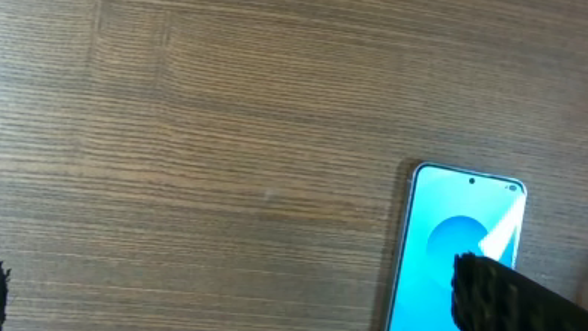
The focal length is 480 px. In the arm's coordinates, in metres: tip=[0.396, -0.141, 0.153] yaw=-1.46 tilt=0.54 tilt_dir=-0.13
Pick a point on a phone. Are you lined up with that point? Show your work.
Phone: pixel (466, 204)
Spot straight below the gripper: (193, 190)
Error right in the image ≈ 0.156 m
Error up in the image ≈ -0.008 m
Image right, in the arm's axes = (cos(yaw), sin(yaw)) = (cos(-1.46), sin(-1.46)) = (0.111, -0.994)
Image up, in the arm's axes = (-sin(yaw), cos(yaw)) = (0.994, 0.111)
Move = error right * image right + error up * image up = 0.156 * (0.111, -0.994) + (-0.008) * (0.994, 0.111) = (0.009, -0.156) m
New position = tip + move = (0.396, -0.141) + (0.009, -0.156) = (0.405, -0.297) m
Distance to move = sqrt(0.009^2 + (-0.156)^2) = 0.156 m
Lined up (within 0.02 m)? 0.156 >= 0.02, so no
